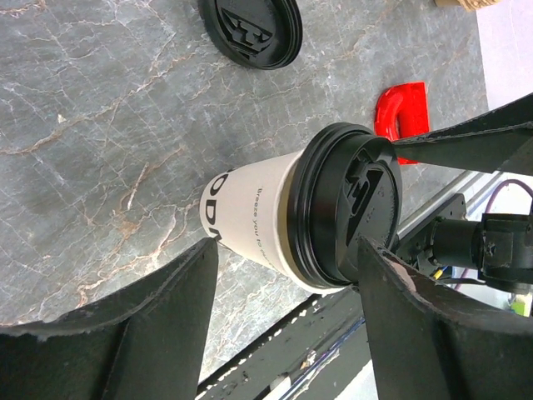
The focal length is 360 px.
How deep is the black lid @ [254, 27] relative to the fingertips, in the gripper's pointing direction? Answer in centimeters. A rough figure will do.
Roughly 21 cm
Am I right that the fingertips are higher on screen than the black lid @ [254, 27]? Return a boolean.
False
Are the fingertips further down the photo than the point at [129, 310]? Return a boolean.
False
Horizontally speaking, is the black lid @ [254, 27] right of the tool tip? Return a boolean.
False
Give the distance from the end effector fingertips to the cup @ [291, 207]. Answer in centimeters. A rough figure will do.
Roughly 3 cm
